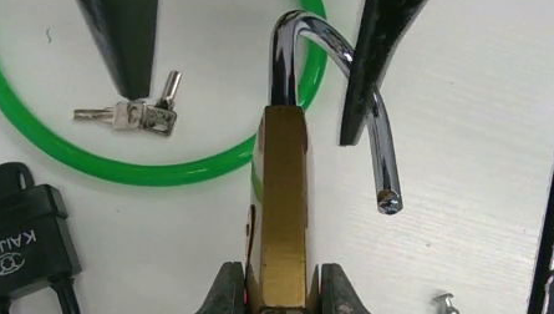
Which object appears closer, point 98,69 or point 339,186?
point 339,186

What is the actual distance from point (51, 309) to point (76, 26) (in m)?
0.17

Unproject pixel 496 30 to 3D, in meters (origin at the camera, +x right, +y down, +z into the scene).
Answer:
(0.133, -0.076, 0.328)

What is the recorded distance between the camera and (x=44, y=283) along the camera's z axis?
0.27 m

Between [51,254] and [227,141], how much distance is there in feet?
0.36

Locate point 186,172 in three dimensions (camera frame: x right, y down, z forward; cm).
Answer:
(-4.9, 0.9, 29.3)

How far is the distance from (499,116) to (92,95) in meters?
0.24

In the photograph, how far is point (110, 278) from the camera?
0.28m

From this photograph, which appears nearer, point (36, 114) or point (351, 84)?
point (351, 84)

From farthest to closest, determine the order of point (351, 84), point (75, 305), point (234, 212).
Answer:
point (234, 212), point (75, 305), point (351, 84)

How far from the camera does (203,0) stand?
13.35 inches

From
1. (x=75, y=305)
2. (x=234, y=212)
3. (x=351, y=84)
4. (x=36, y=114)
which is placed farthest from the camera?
(x=36, y=114)

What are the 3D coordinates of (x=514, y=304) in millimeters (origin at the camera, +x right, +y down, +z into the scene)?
(126, 78, 274)

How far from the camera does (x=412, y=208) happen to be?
0.29 metres

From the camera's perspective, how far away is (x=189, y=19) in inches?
13.20

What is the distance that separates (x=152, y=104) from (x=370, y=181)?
133 mm

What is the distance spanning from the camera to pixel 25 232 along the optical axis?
26.8cm

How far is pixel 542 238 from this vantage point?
0.937ft

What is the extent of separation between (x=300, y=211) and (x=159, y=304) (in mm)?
192

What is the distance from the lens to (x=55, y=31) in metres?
0.34

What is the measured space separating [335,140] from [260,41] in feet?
0.25

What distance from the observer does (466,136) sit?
30.6cm

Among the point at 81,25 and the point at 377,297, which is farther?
the point at 81,25
